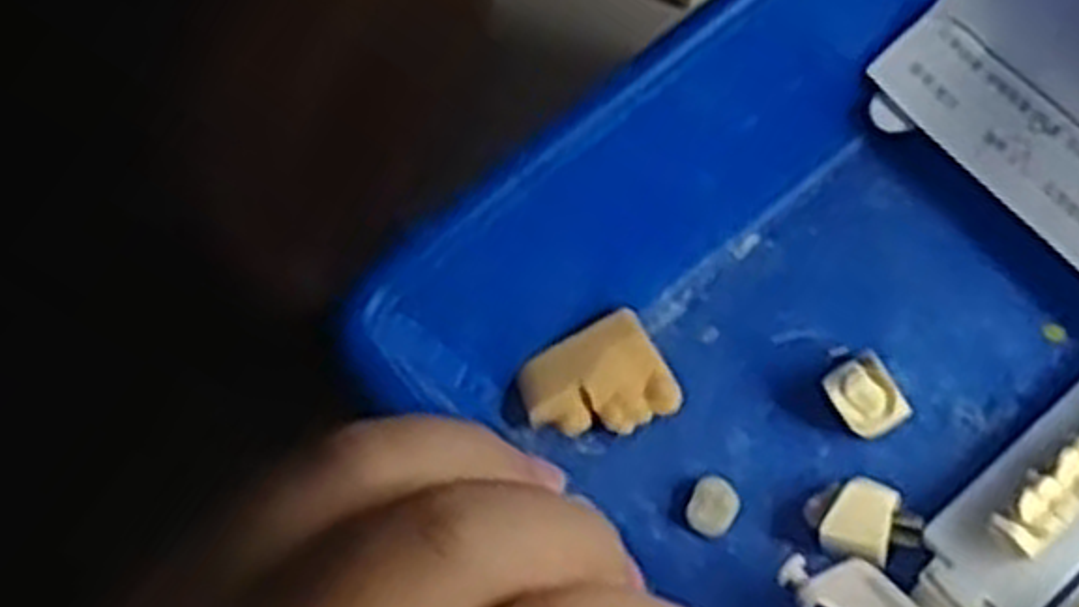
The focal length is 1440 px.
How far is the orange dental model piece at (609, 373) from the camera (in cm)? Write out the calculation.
Edges: (527, 424), (661, 352)
Physical span ≈ 3.1 cm
Span in pixels = √((661 − 527)² + (424 − 352)²) = 152 px
Distance from the camera = focal length × physical span / span in pixels = 1440 × 3.1 / 152 = 29.4 cm
